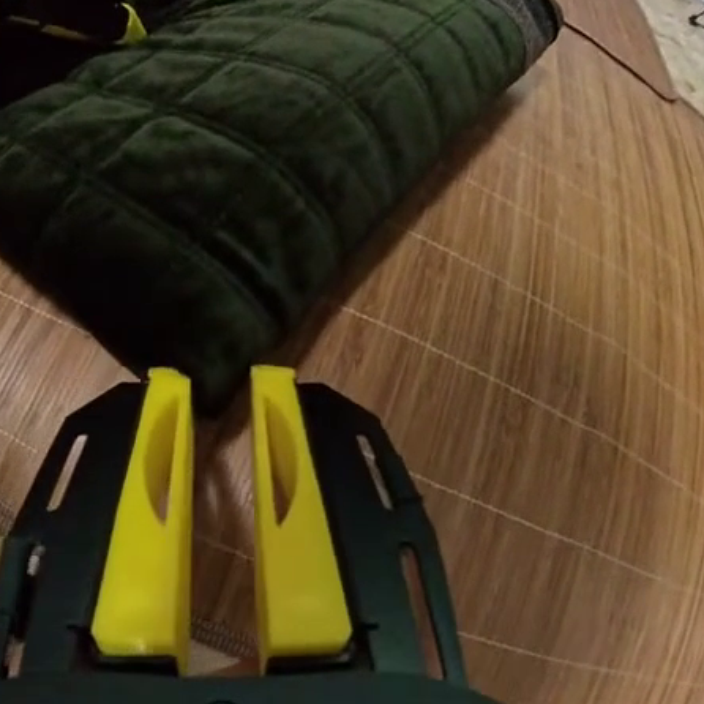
Along the camera's viewing axis, the spot at (531, 95) is 389 millimetres out.
Measured from the camera, the farther of the spot at (504, 93) and the spot at (452, 395) is the spot at (504, 93).
The spot at (502, 138) lies at a distance from the spot at (562, 349) of about 182 millimetres.
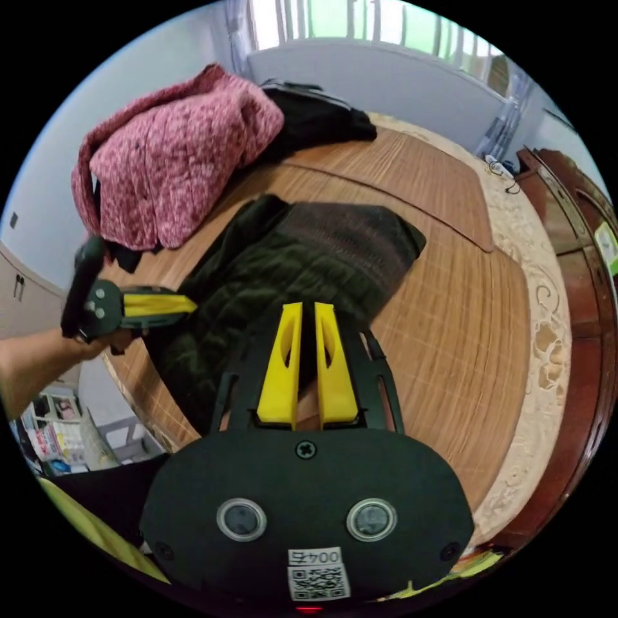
Along the camera's viewing axis, the spot at (378, 170) is 409 millimetres out.
Measured from the camera, the farther of the spot at (450, 262) and the spot at (447, 395) is the spot at (450, 262).
The spot at (177, 339) lies at a distance from the spot at (195, 311) of about 57 millimetres.
